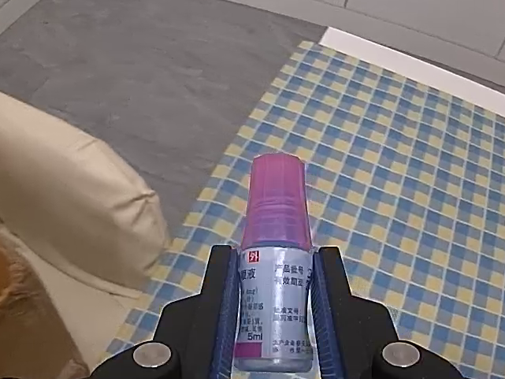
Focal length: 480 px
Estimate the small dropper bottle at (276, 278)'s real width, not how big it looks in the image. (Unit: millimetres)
Approximately 17 mm.
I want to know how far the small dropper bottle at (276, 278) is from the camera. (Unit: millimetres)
Approximately 107 mm.
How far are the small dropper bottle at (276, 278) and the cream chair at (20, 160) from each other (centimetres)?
Approximately 29.3 cm.
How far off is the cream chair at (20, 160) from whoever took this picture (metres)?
Approximately 0.330 m.
